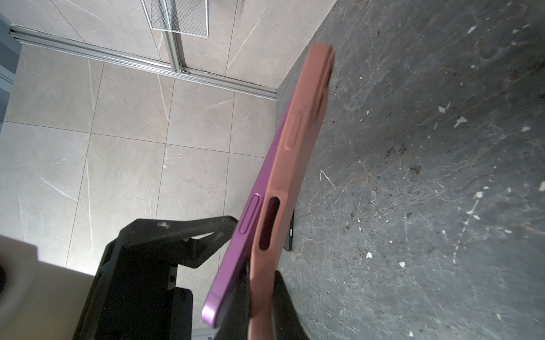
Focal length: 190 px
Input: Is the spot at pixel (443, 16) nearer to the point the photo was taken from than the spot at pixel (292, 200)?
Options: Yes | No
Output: No
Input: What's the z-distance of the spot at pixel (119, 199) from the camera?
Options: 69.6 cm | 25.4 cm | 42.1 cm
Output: 69.6 cm
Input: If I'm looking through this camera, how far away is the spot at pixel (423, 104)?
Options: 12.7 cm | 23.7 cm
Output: 23.7 cm
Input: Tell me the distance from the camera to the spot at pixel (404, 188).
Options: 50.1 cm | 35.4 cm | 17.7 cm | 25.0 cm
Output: 25.0 cm
